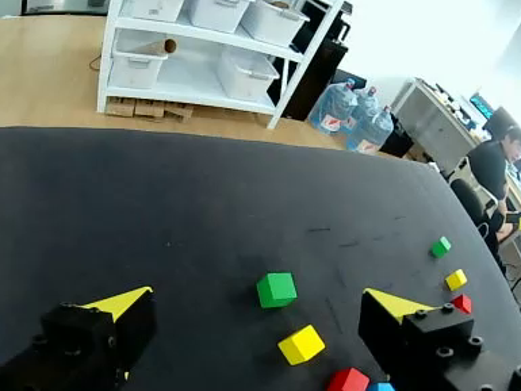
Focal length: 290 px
the green cube near (278, 291) aperture needed (mm): 38
estimated depth of the green cube near (278, 291) (mm): 284
the small red cube near (347, 386) / the green cube near (278, 291) distance (mm): 130
distance camera to the yellow cube near (302, 345) (mm): 249
